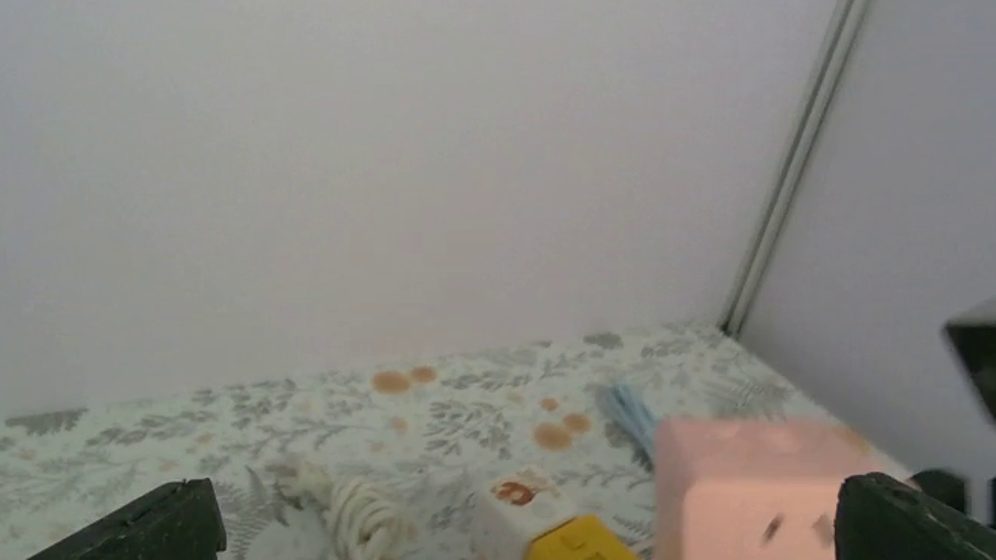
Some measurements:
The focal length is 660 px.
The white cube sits 38.7 cm from the gripper's fingertips.
